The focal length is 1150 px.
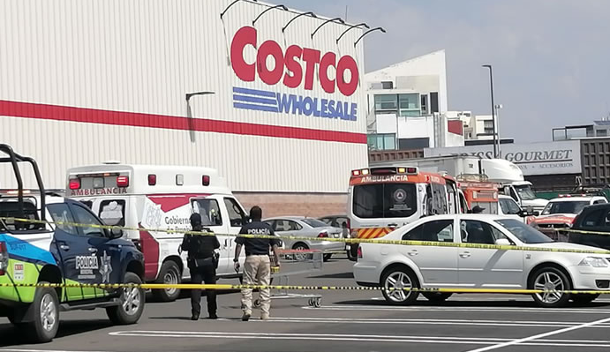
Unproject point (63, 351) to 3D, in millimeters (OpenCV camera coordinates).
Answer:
(-2847, 2068, 13412)

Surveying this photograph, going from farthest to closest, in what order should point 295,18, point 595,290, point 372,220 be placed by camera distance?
point 295,18 → point 372,220 → point 595,290

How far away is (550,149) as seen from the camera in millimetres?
75125

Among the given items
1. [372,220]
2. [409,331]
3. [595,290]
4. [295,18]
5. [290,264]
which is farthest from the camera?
[295,18]

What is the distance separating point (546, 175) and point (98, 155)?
4406cm

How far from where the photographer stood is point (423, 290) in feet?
58.6

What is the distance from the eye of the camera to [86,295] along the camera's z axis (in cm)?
1516

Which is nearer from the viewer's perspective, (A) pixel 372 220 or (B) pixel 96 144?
(A) pixel 372 220

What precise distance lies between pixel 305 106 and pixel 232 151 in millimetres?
5482

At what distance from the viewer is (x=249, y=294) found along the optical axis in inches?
660

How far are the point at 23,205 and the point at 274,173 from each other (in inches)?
1247

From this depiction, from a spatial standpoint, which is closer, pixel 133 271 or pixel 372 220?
pixel 133 271

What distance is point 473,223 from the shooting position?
18938mm

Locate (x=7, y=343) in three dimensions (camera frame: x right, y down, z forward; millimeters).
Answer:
(-3824, 2156, 14627)

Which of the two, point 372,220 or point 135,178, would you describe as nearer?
point 135,178

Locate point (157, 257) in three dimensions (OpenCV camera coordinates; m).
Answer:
(-2.61, 1.44, 20.26)

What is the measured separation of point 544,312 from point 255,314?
439 cm

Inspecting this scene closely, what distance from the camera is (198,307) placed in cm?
1721

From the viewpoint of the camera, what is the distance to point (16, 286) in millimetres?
13320

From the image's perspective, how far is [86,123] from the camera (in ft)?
123

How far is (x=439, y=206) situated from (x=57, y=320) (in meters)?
14.0

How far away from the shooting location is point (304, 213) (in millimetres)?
48161

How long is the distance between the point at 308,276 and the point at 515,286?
10.6 meters
